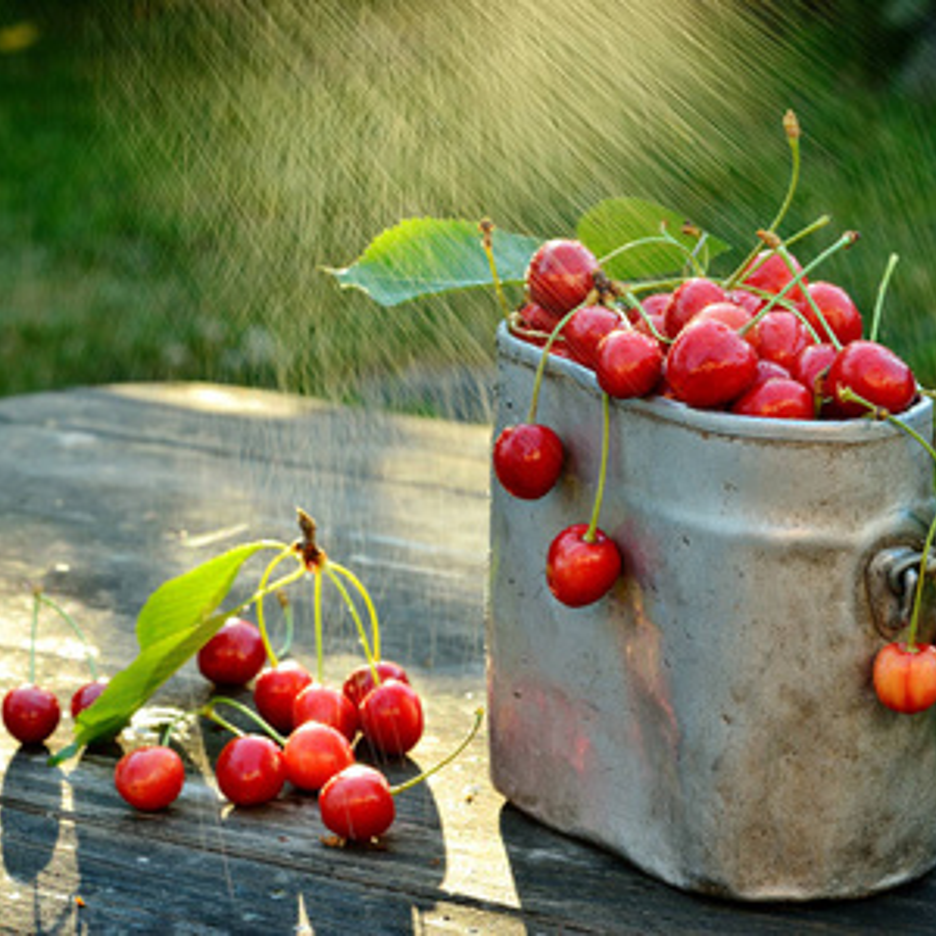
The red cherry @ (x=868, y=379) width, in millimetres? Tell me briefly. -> Close to 23 millimetres.
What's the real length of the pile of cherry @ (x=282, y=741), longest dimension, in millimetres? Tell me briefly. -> Estimated 142 millimetres.
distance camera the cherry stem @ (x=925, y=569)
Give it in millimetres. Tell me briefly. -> 768 millimetres.
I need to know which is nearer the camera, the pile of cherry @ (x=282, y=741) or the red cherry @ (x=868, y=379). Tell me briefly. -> Going with the red cherry.
